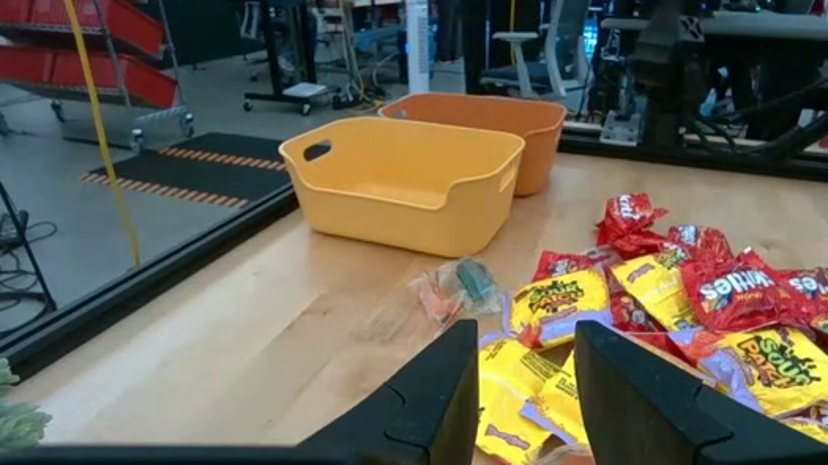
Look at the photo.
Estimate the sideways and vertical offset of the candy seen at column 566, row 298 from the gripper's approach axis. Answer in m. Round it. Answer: The gripper should go 0.04 m right and 0.09 m down.
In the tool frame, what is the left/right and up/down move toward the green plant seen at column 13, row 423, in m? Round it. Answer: Go 0.17 m left and 0.06 m down.
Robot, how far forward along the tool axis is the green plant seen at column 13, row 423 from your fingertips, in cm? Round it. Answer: Still 4 cm.
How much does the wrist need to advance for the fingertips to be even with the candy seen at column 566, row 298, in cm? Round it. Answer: Around 22 cm to go.
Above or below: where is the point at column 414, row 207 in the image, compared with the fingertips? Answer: The point at column 414, row 207 appears above the fingertips in the image.
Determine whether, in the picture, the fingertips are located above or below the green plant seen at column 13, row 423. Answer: The fingertips appear above the green plant seen at column 13, row 423 in the picture.
